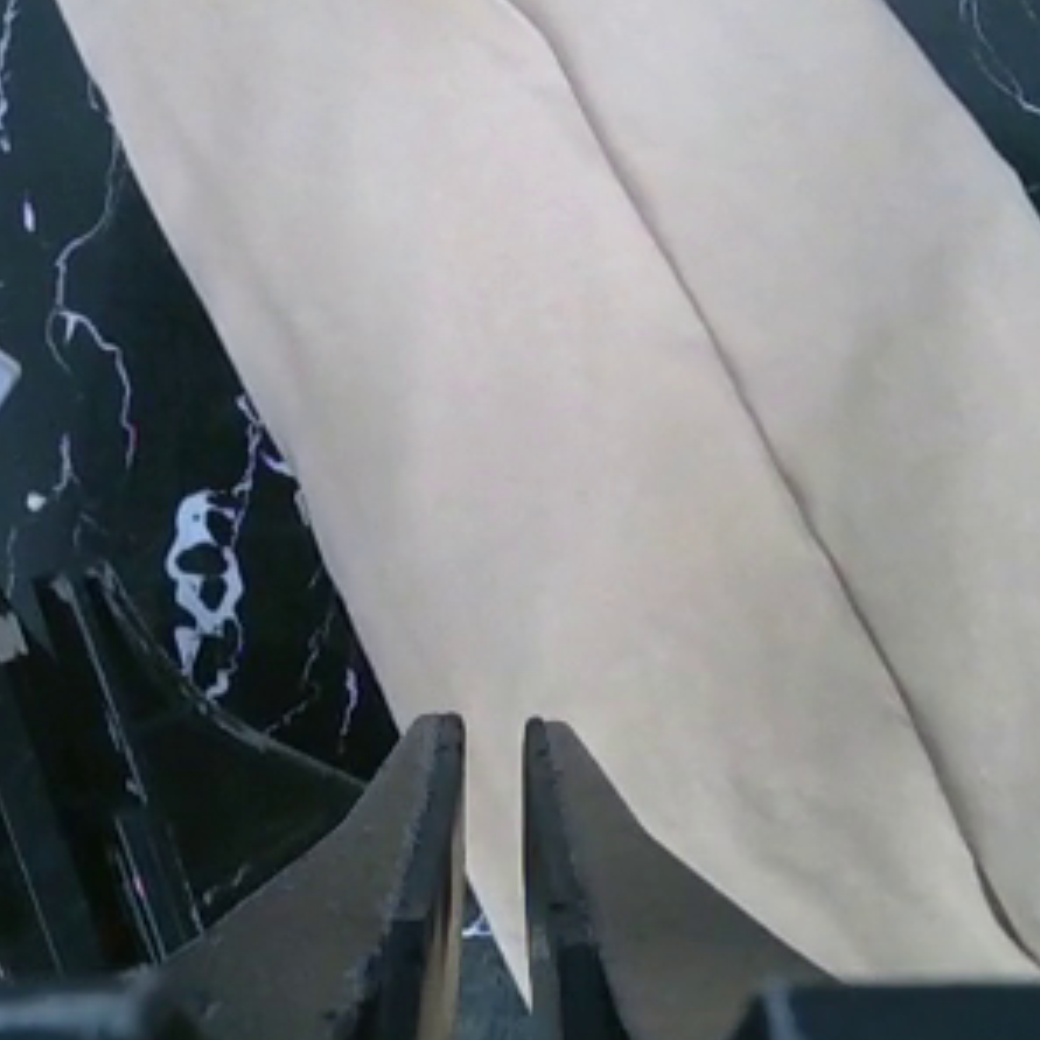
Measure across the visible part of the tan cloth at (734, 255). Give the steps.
Real size ≈ 21.5 cm
Opposite edges: (294, 463), (978, 140)
Size in the image = √((978 - 294)² + (463 - 140)²) = 756 px
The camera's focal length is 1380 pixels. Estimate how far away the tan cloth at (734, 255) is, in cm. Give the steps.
Depth = focal length · real size / size in the image = 1380 · 21.5 / 756 = 39.2 cm
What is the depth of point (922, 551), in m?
0.37
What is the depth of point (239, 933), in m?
0.09
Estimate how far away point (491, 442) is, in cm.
39.9
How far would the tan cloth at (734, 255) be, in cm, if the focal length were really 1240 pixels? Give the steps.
Depth = focal length · real size / size in the image = 1240 · 21.5 / 756 = 35.3 cm
